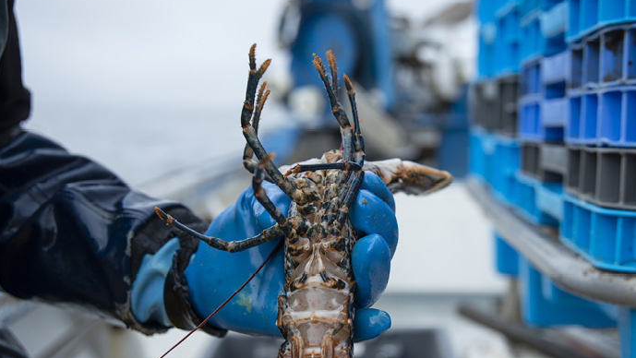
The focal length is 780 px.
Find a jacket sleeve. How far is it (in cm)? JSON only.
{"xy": [54, 226], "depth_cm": 46.7}
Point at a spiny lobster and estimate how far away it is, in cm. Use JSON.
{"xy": [317, 311], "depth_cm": 40.4}
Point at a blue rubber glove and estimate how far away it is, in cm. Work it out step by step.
Pixel: (270, 279)
Edge pixels: (187, 282), (396, 244)
Span in the image = √((396 - 187)² + (282 - 244)²) = 212 px
Actual span ≈ 12.1 cm
Depth = focal length · actual span / span in the image = 780 · 12.1 / 212 = 44.5 cm
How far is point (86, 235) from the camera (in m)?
0.47
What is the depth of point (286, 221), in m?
0.41
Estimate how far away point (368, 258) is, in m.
0.40
